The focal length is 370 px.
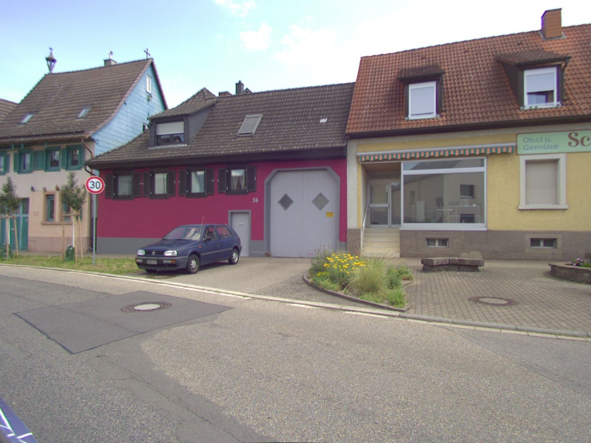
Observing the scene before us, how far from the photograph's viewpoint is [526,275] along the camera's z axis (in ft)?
31.1

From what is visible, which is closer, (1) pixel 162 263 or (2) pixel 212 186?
(1) pixel 162 263

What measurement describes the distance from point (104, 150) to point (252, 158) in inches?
378

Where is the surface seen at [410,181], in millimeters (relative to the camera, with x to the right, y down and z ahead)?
(5582, -1879, 17994)

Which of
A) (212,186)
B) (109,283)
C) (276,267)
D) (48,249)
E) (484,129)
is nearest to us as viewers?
(109,283)

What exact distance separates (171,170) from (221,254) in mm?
7248

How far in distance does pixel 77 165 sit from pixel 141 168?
5010 millimetres

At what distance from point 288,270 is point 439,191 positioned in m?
9.90

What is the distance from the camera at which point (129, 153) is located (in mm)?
18138

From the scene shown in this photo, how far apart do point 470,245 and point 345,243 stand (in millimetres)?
4501

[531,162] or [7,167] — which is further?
[7,167]

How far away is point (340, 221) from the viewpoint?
1488 centimetres

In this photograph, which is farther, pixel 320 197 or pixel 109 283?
pixel 320 197

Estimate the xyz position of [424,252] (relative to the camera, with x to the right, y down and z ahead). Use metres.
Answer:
(4.77, 1.13, 13.78)

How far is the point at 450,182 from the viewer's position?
57.4 feet

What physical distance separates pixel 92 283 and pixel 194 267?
261cm

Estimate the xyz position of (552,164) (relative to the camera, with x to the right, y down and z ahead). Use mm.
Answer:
(8804, -1917, 12834)

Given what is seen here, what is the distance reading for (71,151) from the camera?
1966cm

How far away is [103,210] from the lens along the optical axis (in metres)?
18.5

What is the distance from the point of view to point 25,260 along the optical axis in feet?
52.5

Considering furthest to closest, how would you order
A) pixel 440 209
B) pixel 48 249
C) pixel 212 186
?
1. pixel 48 249
2. pixel 212 186
3. pixel 440 209

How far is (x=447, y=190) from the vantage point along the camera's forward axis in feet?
57.5

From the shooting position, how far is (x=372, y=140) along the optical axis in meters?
14.5
